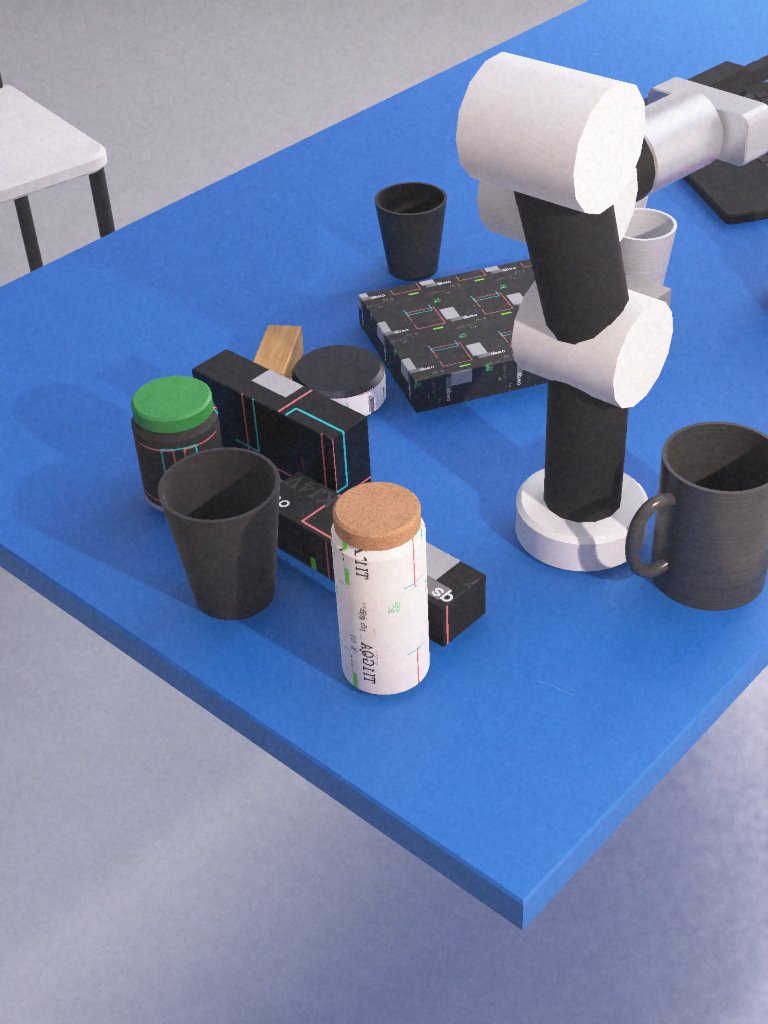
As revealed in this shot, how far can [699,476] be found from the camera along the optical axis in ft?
3.482

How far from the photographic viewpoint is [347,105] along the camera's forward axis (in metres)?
3.573

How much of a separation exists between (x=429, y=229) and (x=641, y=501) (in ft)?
1.463

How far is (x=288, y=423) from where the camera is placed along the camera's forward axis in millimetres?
1115

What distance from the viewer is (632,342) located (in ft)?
3.126

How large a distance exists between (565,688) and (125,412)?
51.6 centimetres

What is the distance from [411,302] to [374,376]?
13.2cm

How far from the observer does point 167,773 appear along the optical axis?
1.857m

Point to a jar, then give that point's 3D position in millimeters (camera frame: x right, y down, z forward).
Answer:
(171, 426), at (-168, -67, 1092)

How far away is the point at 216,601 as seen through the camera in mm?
1036

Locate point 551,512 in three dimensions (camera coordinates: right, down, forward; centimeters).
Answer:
(13.0, 0.0, 107.8)

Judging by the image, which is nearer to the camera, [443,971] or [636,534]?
[636,534]

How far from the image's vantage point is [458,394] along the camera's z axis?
1254 millimetres

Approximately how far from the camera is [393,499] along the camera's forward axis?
91.4 centimetres

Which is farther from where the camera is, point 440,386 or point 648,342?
point 440,386

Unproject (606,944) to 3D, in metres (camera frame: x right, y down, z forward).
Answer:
(0.261, 0.508, 1.625)

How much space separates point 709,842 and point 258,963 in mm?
576

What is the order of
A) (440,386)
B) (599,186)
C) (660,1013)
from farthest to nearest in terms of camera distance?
(660,1013) > (440,386) > (599,186)
